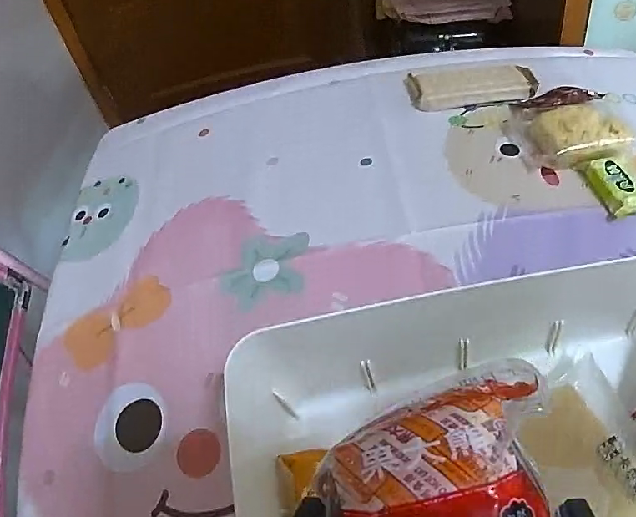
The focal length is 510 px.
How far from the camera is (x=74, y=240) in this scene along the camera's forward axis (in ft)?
1.63

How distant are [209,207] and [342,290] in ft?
0.55

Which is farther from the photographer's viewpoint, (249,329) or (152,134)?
(152,134)

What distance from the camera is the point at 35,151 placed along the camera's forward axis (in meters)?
1.23

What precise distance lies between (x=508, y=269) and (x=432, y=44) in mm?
951

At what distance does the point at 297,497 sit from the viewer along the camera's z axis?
25.5 centimetres

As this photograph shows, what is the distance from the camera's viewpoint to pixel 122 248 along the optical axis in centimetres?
46.4

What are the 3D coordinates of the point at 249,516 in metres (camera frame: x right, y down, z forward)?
(-0.036, 0.115, 0.214)

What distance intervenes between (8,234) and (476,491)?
1291mm

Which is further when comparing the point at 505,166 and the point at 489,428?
the point at 505,166

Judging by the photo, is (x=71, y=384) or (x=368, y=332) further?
(x=71, y=384)

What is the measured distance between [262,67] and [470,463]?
161.2cm

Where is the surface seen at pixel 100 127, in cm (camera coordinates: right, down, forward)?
(-74.7, -47.2, 160.6)

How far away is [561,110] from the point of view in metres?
0.41

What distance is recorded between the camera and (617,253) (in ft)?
1.12

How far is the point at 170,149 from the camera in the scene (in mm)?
541

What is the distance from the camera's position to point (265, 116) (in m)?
0.54

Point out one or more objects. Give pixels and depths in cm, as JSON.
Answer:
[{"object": "white tray", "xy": [407, 351], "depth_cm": 28.7}, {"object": "small green packet", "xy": [622, 185], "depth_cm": 36.2}, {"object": "wafer pack", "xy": [470, 85], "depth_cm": 48.2}, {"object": "yellow cracker pack", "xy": [578, 138], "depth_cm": 38.9}, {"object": "cartoon-print tablecloth", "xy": [307, 184], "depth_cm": 45.2}]
